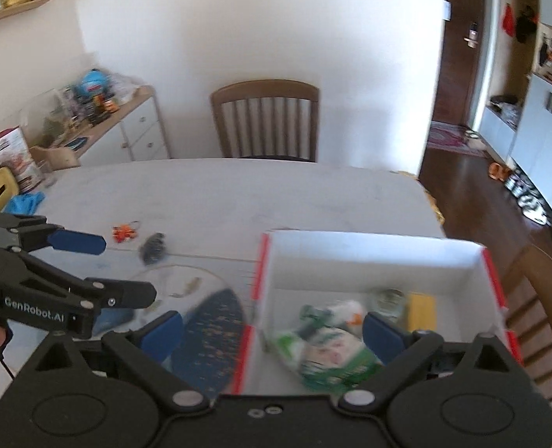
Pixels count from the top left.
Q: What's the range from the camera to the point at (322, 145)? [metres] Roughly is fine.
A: Around 1.3 metres
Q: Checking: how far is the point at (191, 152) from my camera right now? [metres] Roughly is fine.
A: Around 1.4 metres
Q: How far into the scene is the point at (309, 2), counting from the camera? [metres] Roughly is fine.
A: Around 0.9 metres
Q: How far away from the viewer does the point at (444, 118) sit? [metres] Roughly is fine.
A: Around 2.5 metres
